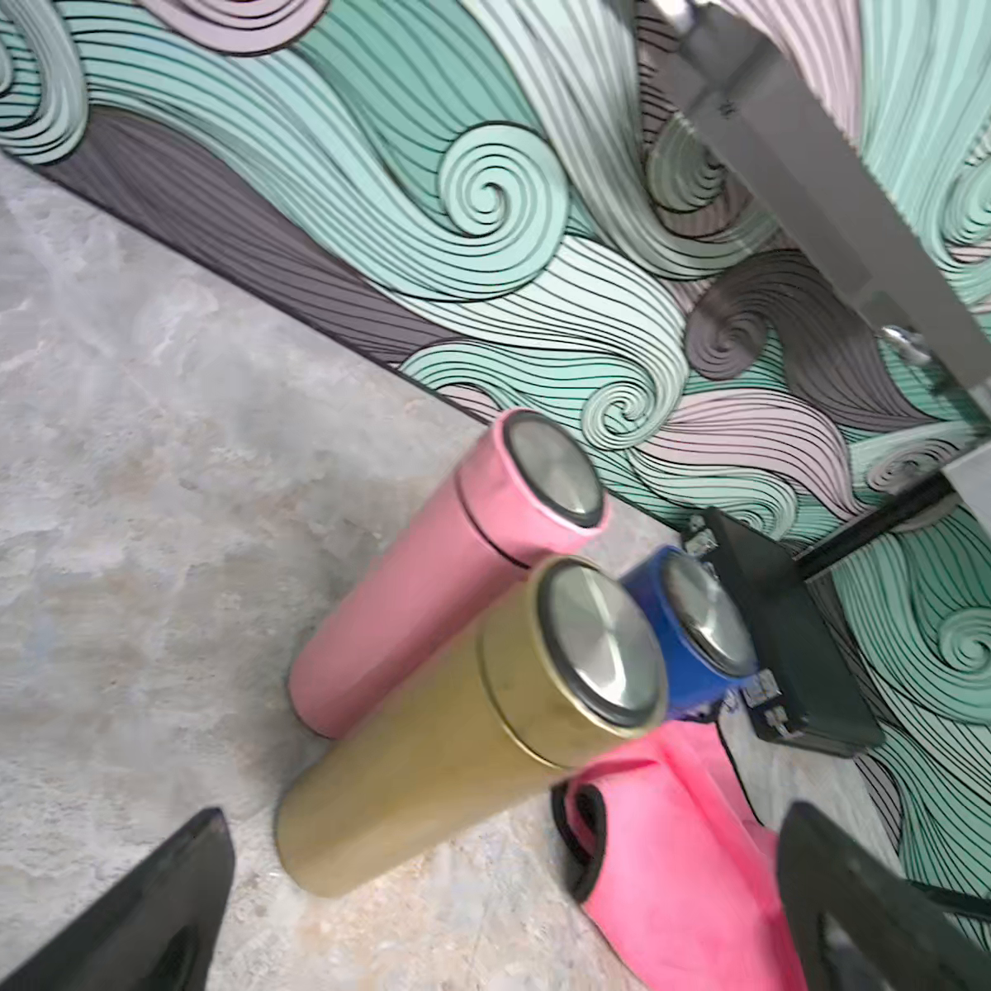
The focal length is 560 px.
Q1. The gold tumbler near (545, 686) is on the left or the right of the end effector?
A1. right

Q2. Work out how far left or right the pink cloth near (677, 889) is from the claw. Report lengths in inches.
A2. right 5.2

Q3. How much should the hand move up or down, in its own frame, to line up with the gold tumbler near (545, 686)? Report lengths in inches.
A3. down 1.4

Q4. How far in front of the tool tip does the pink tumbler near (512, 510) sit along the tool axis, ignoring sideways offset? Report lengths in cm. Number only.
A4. 13.0

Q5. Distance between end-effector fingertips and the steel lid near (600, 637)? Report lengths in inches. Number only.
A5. 3.7

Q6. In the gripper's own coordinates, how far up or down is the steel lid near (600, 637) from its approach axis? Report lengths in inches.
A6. down 1.2

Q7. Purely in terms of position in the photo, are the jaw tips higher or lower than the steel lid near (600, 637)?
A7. Lower.

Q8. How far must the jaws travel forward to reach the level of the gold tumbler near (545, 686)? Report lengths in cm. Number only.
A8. 6.6

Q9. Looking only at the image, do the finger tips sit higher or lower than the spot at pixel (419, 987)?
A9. Higher.

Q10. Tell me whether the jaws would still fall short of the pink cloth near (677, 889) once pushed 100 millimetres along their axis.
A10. Yep.

